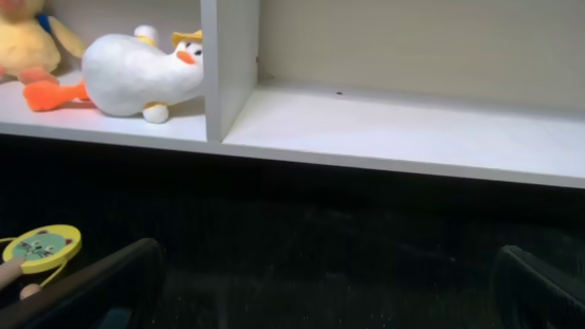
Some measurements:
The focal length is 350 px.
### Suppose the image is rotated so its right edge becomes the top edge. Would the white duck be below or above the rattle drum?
above

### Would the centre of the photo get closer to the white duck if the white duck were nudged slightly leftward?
no

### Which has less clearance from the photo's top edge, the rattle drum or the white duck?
the white duck

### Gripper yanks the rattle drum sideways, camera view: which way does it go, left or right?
right

